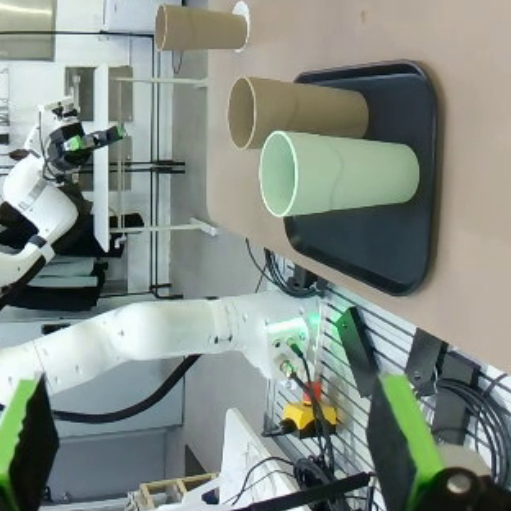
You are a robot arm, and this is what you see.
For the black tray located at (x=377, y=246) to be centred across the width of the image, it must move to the left.
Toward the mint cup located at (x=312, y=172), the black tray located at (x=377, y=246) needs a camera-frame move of 11.5 cm to the left, 7.8 cm up and 13.4 cm back.
